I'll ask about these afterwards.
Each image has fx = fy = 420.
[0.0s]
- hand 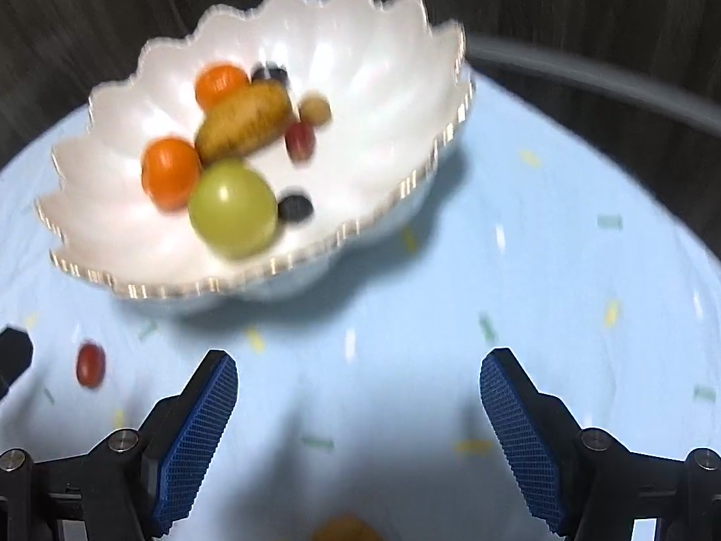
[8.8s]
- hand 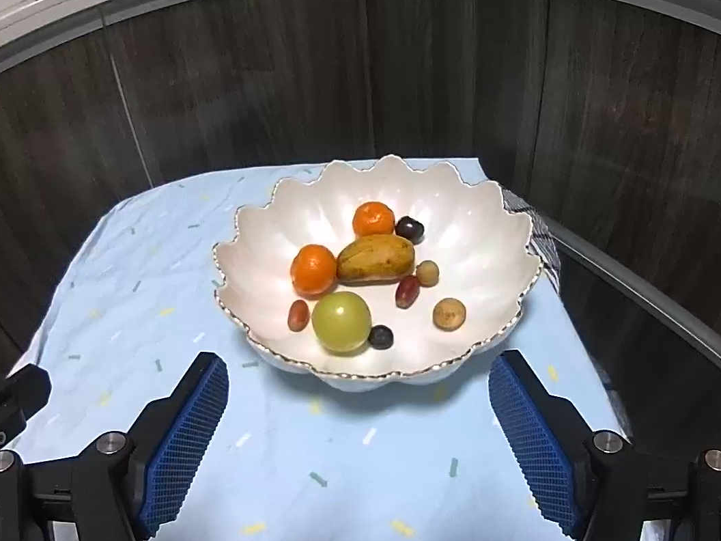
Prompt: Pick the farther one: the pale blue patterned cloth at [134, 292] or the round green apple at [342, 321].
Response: The pale blue patterned cloth

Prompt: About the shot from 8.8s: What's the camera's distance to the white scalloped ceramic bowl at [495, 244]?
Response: 38.4 cm

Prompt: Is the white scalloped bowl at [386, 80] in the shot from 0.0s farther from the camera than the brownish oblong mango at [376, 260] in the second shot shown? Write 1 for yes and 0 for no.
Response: 0

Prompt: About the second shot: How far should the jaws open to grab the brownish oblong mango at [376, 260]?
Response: 4.7 cm

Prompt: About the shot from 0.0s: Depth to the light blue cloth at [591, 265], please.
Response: 19.7 cm

